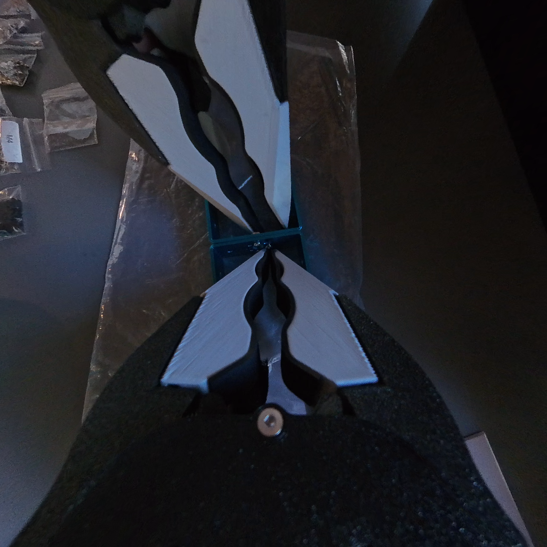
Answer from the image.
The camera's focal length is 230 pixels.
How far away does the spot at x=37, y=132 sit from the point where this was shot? 17.8 cm
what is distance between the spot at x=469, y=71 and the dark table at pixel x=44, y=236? 35.3 cm
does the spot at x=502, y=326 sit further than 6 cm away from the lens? yes
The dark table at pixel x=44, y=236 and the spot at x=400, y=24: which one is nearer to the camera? the dark table at pixel x=44, y=236
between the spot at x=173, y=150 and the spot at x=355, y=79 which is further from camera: the spot at x=355, y=79
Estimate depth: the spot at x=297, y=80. 18.8 cm
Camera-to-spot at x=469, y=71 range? 18.7 cm
